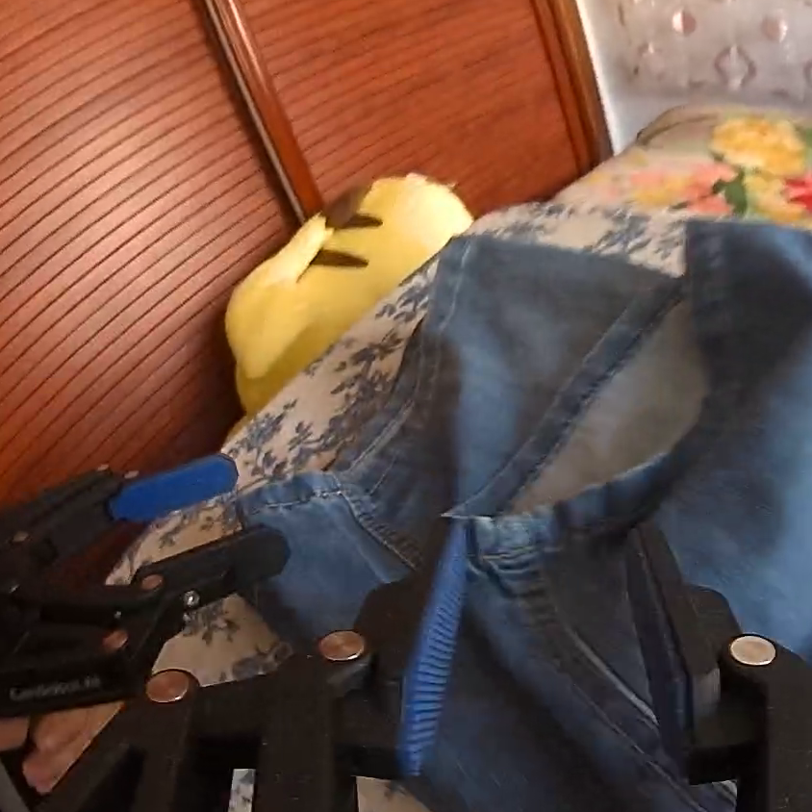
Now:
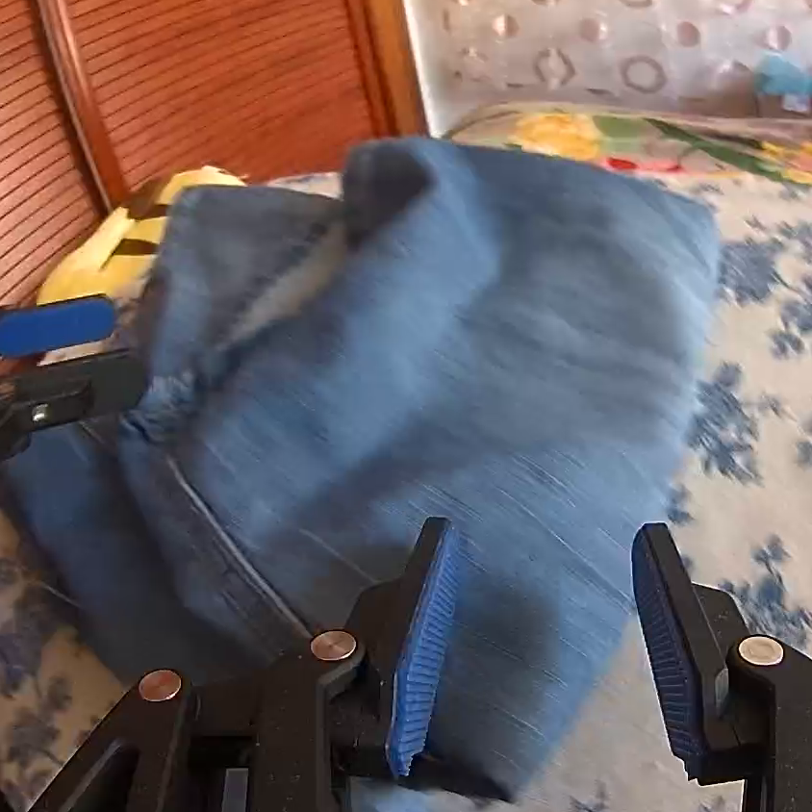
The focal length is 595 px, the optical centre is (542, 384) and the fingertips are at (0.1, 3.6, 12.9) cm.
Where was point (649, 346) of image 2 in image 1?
out of view
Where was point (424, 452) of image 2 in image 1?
out of view
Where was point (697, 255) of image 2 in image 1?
out of view
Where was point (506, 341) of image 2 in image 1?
out of view
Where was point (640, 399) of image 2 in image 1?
out of view
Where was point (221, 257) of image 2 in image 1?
[517, 330]
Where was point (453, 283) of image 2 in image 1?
out of view
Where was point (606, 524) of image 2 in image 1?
out of view
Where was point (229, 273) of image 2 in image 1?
[532, 353]
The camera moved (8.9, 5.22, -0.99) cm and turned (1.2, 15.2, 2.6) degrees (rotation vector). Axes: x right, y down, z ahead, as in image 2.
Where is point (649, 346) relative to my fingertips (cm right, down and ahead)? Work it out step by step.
Same point in image 1: out of view, so can't triangulate
Depth: about 20.5 cm
Right of the camera = (x - centre x) * depth / focal length = (649 - 542) * 20.5 / 595 = 3.7 cm
Down from the camera = (y - centre y) * depth / focal length = (346 - 384) * 20.5 / 595 = -1.3 cm
From the fingertips = (right, down, depth) - fingertips = (3.7, -1.3, 20.5) - (0.1, 3.6, 12.9) = (3.6, -4.9, 7.6) cm
Between the fingers? no
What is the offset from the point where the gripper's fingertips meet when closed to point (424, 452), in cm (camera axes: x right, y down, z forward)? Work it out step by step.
Same point in image 1: out of view, so can't triangulate
Depth: about 16.9 cm
Right of the camera = (x - centre x) * depth / focal length = (424 - 542) * 16.9 / 595 = -3.4 cm
Down from the camera = (y - centre y) * depth / focal length = (452 - 384) * 16.9 / 595 = 1.9 cm
From the fingertips = (right, down, depth) - fingertips = (-3.4, 1.9, 16.9) - (0.1, 3.6, 12.9) = (-3.5, -1.7, 4.0) cm
Between the fingers? no
